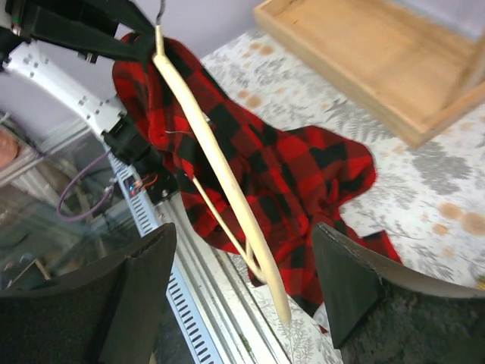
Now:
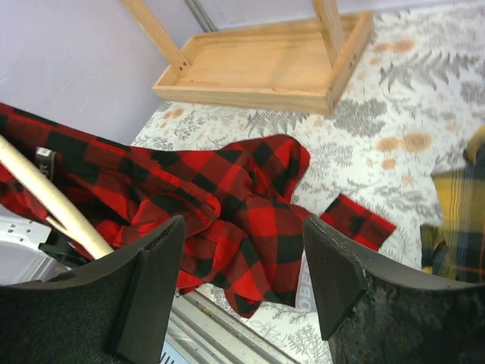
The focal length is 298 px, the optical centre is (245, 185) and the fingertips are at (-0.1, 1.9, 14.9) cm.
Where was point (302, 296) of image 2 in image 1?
[320, 311]
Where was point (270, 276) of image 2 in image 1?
[304, 284]
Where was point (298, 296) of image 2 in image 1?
[318, 310]
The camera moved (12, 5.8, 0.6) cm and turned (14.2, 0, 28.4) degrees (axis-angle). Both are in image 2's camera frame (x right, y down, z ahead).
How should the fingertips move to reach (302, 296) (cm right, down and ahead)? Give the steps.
Same point in image 1: (320, 311)
Lens distortion: small
Corrected for the turn = (320, 311) rotated by (-14.2, 0, -28.4) degrees = (407, 345)
Parallax in x = 407 - 302 = 105 px
Pixels from centre = 407 - 245 = 162 px
Depth = (focal length * move right - pixels from centre * move ahead) / parallax = (298 * 12 - 162 * 0.6) / 105 = (3576 - 97.2) / 105 = 3478.8 / 105 = 33.1 cm
Right of the camera = (x - centre x) * depth / focal length = (302 - 245) * 33.1 / 298 = 6.3 cm
Down from the camera = (y - centre y) * depth / focal length = (296 - 185) * 33.1 / 298 = 12.3 cm
From the fingertips = (right, down, depth) - fingertips = (6.3, 12.3, 33.1) - (-0.1, 1.9, 14.9) = (6.4, 10.4, 18.2) cm
Between the fingers? no
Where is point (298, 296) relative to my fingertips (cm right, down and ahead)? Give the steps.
Same point in image 1: (318, 310)
Lens distortion: small
Corrected for the turn = (318, 310) rotated by (-14.2, 0, -28.4) degrees = (404, 345)
Parallax in x = 404 - 298 = 106 px
Pixels from centre = 404 - 245 = 159 px
Depth = (focal length * move right - pixels from centre * move ahead) / parallax = (298 * 12 - 159 * 0.6) / 106 = (3576 - 95.4) / 106 = 3480.6 / 106 = 32.8 cm
Right of the camera: about 6.0 cm
Down from the camera: about 12.4 cm
From the fingertips = (right, down, depth) - fingertips = (6.0, 12.4, 32.8) - (-0.1, 1.9, 14.9) = (6.1, 10.5, 17.9) cm
Between the fingers? no
